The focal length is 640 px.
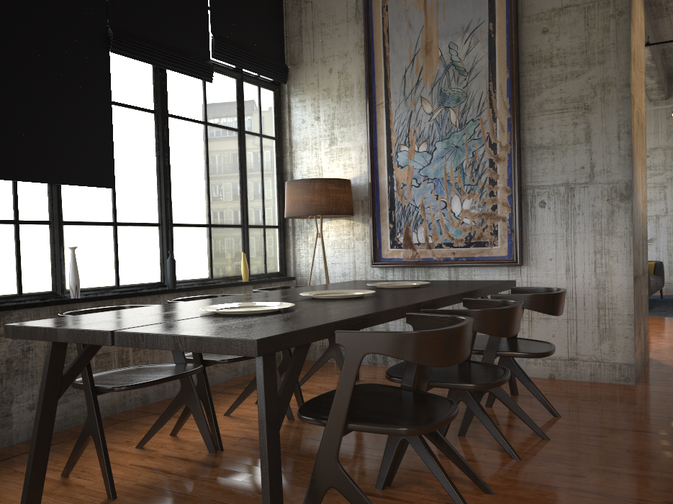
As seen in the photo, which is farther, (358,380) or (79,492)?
(358,380)

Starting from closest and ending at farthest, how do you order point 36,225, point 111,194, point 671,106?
1. point 36,225
2. point 111,194
3. point 671,106

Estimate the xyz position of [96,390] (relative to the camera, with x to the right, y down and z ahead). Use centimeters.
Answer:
(-136, 79, 361)

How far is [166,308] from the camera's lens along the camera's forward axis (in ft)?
12.6

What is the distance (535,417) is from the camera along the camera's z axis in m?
4.80

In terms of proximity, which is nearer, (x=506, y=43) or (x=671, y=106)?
(x=506, y=43)

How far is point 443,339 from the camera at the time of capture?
2.64 metres

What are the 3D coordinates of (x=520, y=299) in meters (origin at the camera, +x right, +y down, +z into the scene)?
(1.24, 0.32, 4.29)

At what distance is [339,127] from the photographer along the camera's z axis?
7.29m

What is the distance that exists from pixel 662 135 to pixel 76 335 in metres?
15.9

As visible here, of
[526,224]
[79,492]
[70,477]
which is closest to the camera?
[79,492]

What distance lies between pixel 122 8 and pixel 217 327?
12.6 feet

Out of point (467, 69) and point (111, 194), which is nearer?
point (111, 194)

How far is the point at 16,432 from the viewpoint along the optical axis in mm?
4564

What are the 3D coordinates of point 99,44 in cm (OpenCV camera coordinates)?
(-195, -170, 531)

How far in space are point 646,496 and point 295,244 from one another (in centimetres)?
503

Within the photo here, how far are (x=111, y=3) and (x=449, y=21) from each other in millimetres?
3237

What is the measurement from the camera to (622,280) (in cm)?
580

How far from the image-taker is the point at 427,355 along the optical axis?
8.56 feet

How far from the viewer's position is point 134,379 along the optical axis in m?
3.73

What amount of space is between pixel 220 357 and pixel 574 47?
170 inches

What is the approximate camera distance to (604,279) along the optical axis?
19.3ft

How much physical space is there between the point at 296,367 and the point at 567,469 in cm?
191
